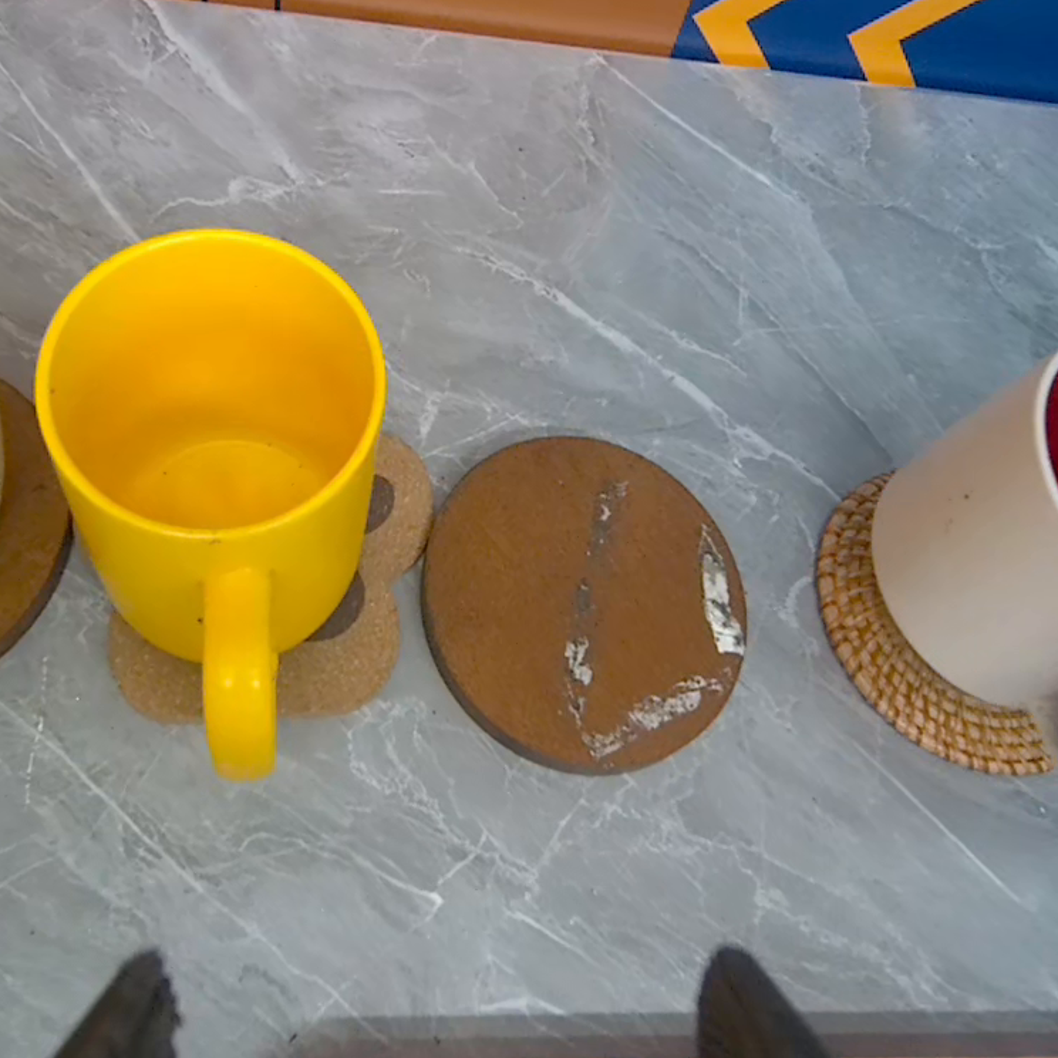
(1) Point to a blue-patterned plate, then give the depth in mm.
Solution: I can't find the blue-patterned plate in this picture.
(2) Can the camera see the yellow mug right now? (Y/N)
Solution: Y.
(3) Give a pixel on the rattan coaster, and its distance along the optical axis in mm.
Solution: x=880, y=644, 329 mm
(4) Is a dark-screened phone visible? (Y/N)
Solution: N.
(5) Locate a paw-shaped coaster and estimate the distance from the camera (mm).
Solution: x=158, y=683, 289 mm
